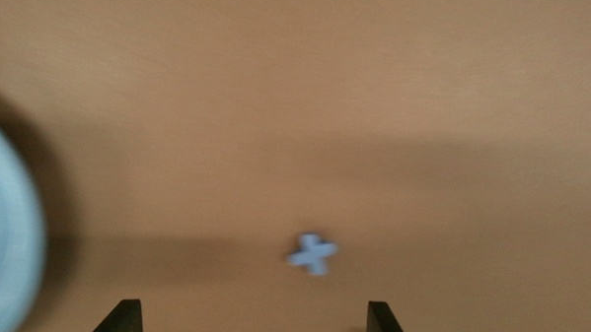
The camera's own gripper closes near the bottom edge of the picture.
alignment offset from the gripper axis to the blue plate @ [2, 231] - Left: 16.7 cm, then up: 2.1 cm.
